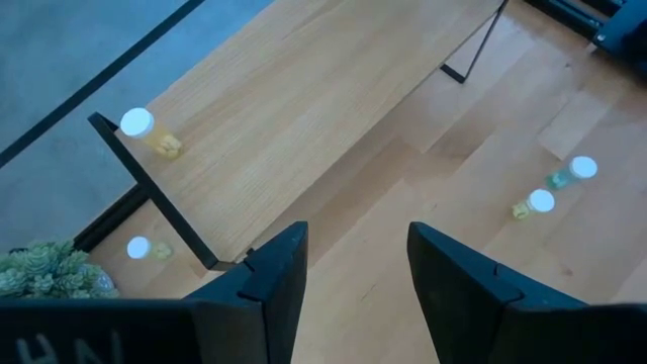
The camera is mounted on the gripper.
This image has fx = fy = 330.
Would a leftward swipe starting at the yellowish bottle at pixel (143, 127), as seen by the camera, head toward the potted plant?
Answer: Yes.
If the right side of the image is trimmed away right up to the gripper, is the potted plant removed?
Answer: No.
A puck slides from the yellowish bottle at pixel (143, 127) horizontally toward the left border of the image. Will it go over the image's central vertical line?
Answer: No.
